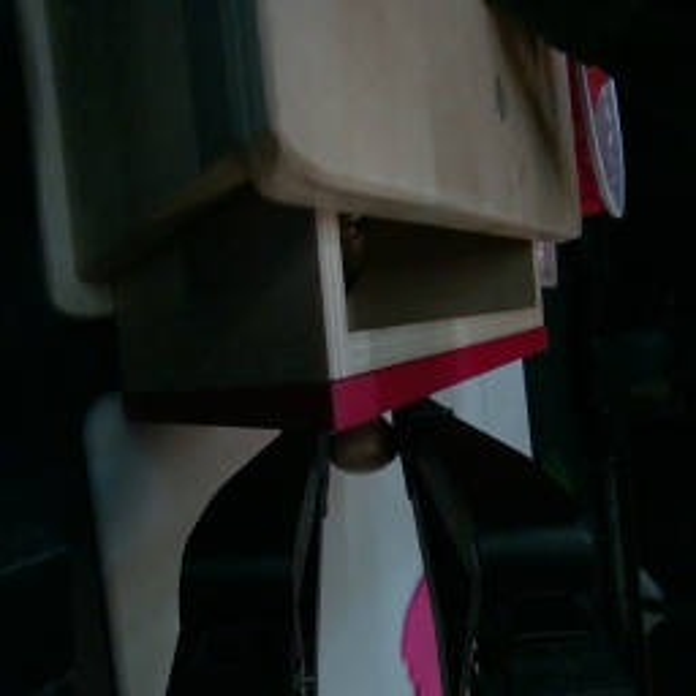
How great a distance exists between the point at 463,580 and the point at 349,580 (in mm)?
99

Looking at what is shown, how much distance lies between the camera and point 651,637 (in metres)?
0.642

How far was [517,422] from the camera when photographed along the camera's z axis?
36.1cm

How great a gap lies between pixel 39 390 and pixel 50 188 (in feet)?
0.139

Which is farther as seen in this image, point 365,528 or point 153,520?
point 365,528

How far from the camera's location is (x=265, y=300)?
86 millimetres

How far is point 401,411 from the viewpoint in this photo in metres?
0.129

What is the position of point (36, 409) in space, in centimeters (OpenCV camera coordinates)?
(-8.7, 1.1, 11.6)

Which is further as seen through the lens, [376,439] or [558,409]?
[558,409]

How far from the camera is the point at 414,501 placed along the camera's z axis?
0.405 ft

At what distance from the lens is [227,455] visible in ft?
0.516

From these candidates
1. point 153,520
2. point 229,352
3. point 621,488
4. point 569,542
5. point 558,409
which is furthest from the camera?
point 621,488

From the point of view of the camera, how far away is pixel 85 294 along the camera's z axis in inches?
4.86

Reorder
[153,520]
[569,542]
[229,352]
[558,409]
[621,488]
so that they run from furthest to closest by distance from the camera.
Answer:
[621,488] → [558,409] → [153,520] → [229,352] → [569,542]

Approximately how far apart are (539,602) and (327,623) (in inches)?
5.36

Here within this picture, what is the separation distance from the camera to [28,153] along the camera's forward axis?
117 millimetres

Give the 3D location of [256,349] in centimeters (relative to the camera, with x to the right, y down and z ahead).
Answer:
(-2.0, -0.1, 8.9)

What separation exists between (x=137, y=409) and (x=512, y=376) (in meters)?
0.304

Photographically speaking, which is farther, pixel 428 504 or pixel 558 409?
pixel 558 409

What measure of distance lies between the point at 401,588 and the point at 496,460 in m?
0.153

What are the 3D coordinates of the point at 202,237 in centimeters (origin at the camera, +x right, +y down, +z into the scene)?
(-3.5, -2.0, 9.9)

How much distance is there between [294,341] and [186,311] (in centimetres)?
4.0

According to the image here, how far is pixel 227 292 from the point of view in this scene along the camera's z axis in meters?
0.094
